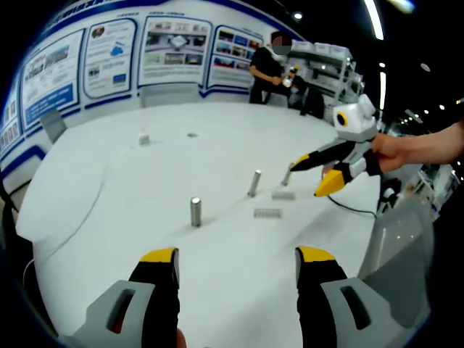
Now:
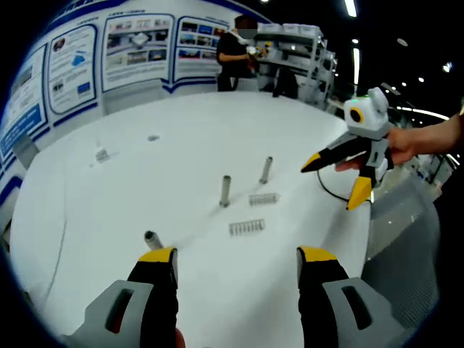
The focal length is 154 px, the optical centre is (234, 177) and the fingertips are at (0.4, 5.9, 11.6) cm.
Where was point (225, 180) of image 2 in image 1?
[256, 175]
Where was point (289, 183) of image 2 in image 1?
[305, 189]
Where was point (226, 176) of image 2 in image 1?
[256, 172]
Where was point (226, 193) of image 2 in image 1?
[255, 186]
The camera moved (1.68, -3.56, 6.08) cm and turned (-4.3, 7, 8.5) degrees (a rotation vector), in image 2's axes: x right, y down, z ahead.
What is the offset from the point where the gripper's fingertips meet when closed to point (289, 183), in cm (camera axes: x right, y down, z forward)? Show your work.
Same point in image 1: (305, 189)
Lens distortion: small
Corrected for the turn = (305, 189) rotated by (4.3, -7, -8.5) degrees = (283, 168)
Shift in y = 168 - 183 = -15 px
Pixels from centre = 168 - 177 = -9 px
Depth = (focal length * move down - pixels from centre * move ahead) / shift = (154 * (-3.56) - (-9) * 6.08) / (-15) = (-548.24 - (-54.72)) / (-15) = -493.52 / (-15) = 32.9 cm
Right of the camera ≈ 12.3 cm
Down from the camera ≈ 1.4 cm
Offset = (right, down, depth) - fingertips = (12.3, 1.4, 32.9) - (0.4, 5.9, 11.6) = (11.9, -4.5, 21.3) cm
Between the fingers? no
